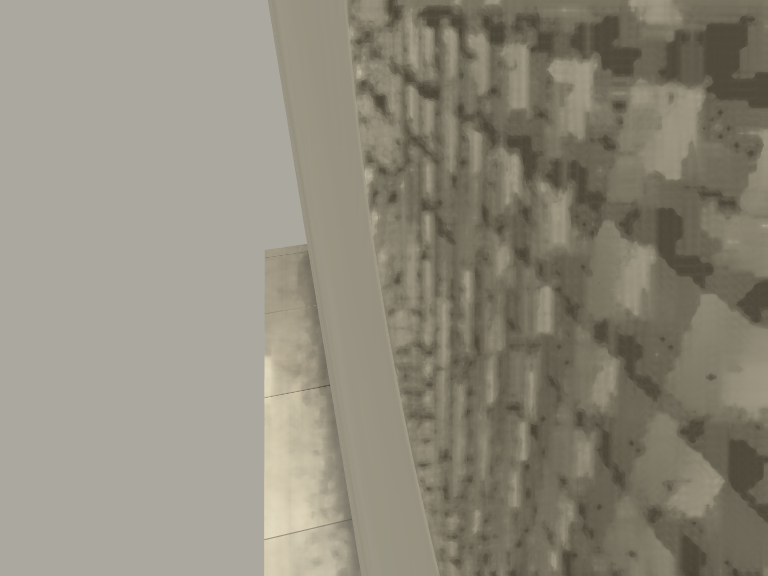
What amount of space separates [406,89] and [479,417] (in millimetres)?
272

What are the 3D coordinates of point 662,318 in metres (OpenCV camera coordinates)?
(0.085, 0.009, 0.142)

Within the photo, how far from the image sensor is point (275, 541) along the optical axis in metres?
1.29

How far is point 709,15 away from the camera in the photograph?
11.1 centimetres

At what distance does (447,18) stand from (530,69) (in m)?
0.11

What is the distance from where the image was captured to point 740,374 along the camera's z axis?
0.12 m

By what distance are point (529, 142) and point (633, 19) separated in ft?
0.23

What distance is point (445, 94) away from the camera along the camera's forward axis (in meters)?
0.30

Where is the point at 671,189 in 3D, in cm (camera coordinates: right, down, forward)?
(8.1, -2.8, 13.1)

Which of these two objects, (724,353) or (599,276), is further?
(599,276)

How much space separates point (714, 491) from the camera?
0.13 m

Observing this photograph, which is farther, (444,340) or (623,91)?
(444,340)

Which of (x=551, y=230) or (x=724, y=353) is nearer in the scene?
(x=724, y=353)

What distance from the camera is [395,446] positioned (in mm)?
24

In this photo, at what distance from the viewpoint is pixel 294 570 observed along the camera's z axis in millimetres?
1229

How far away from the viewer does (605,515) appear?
0.19 m

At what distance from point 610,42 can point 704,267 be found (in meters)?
0.08

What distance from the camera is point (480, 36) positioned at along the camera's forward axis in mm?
235

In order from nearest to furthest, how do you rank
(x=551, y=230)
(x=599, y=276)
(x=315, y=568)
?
(x=599, y=276), (x=551, y=230), (x=315, y=568)

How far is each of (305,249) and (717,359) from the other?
265.9 cm

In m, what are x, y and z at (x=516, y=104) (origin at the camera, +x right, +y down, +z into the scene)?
(0.060, -0.083, 0.210)

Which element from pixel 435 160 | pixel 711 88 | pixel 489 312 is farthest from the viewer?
pixel 435 160

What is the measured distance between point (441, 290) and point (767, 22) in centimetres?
29.3
